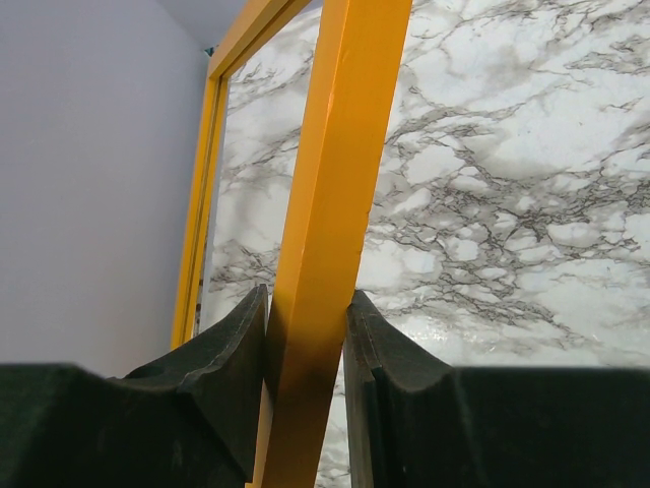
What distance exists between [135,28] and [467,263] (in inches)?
18.72

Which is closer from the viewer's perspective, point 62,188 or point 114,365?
point 62,188

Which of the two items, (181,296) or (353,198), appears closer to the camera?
(353,198)

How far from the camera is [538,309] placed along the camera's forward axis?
13.43 inches

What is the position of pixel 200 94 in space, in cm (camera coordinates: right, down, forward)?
(-18.8, -22.9, 58.6)

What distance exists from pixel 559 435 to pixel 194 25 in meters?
0.665

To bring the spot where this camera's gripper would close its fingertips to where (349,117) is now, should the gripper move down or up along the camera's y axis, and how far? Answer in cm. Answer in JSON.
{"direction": "up", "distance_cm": 5.5}

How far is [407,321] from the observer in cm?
37.9

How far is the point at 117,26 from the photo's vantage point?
17.92 inches

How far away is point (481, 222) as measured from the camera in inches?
14.88

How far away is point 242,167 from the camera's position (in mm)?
504

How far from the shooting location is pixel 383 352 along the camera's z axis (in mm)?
86

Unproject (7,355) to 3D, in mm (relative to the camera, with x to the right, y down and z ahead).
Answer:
(-260, 86, 319)

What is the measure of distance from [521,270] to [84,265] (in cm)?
41.4

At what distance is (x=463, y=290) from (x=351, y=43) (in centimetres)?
30.2

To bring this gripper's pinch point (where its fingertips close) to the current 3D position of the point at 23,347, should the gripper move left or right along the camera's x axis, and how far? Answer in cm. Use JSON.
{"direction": "left", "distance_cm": 24.9}

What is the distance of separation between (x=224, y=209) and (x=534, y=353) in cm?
37.0

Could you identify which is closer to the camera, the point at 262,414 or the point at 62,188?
the point at 262,414

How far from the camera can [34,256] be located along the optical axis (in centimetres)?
34.5

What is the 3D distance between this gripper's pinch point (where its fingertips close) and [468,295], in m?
0.256

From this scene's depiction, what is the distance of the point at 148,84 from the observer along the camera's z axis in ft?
1.617

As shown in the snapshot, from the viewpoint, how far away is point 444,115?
1.380 feet

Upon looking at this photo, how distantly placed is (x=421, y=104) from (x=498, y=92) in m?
0.077

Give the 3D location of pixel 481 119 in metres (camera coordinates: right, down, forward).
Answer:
(0.158, -0.132, 0.404)

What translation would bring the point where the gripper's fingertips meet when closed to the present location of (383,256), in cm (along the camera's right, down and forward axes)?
(6.3, -1.1, 25.6)

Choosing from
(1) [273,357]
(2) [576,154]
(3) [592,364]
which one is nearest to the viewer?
(1) [273,357]

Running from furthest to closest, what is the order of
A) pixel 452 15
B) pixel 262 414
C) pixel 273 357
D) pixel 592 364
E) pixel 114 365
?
pixel 452 15, pixel 114 365, pixel 592 364, pixel 273 357, pixel 262 414
